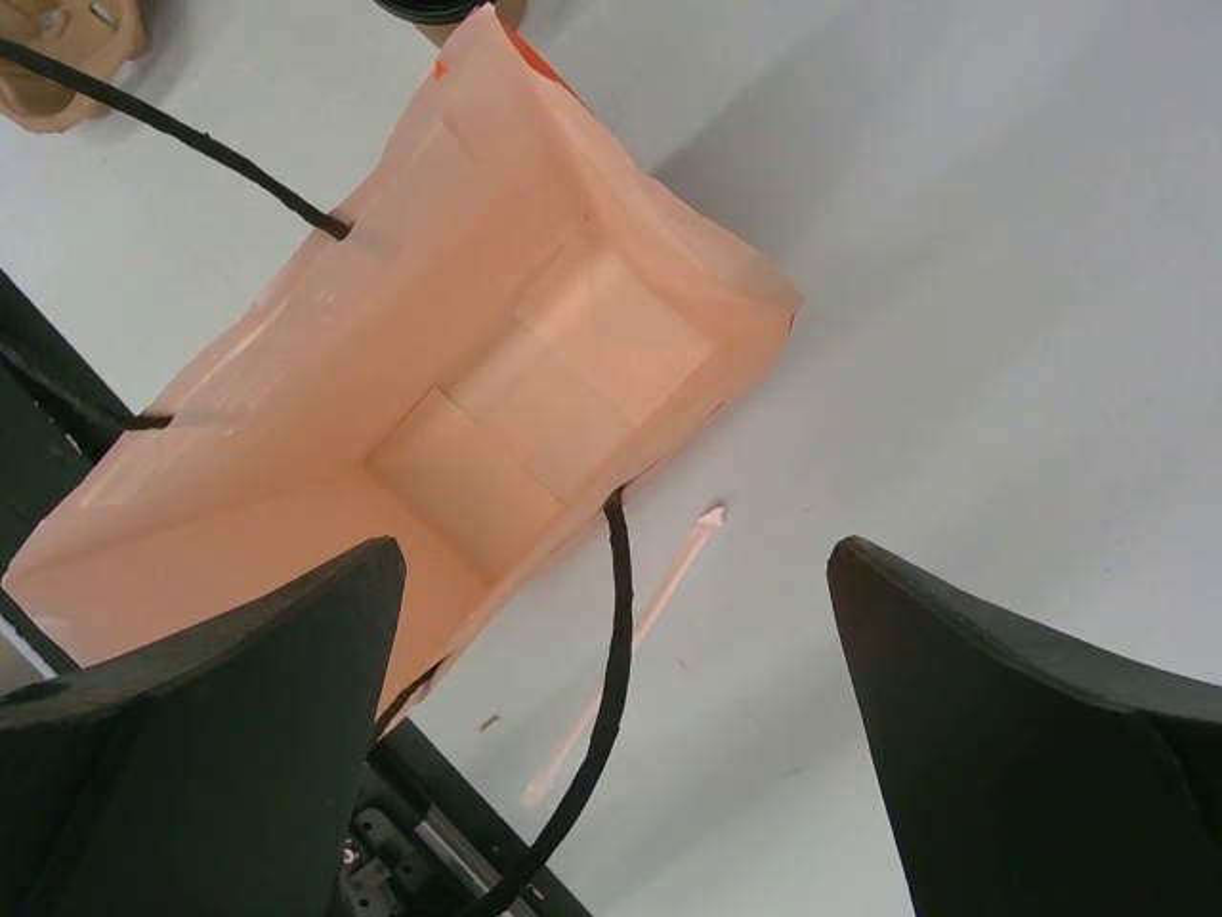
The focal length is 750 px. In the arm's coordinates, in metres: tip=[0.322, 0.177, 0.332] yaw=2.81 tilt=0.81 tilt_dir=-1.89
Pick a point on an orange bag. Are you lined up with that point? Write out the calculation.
Orange bag: pixel (447, 381)
Going straight down, the gripper lands at: (629, 448)
Gap right in the image ≈ -0.113 m
Gap up in the image ≈ 0.042 m
Image right, in the arm's axes = (cos(yaw), sin(yaw)) = (cos(2.81), sin(2.81)) = (-0.946, 0.326)
Image up, in the arm's axes = (-sin(yaw), cos(yaw)) = (-0.326, -0.946)
Move = gap right × image right + gap up × image up = -0.113 × (-0.946, 0.326) + 0.042 × (-0.326, -0.946) = (0.093, -0.077) m
Goal = tip + move = (0.322, 0.177) + (0.093, -0.077) = (0.415, 0.100) m
Distance to move = √(0.093² + (-0.077)²) = 0.121 m
Lined up (within 0.02 m)? 0.121 ≥ 0.02, so no
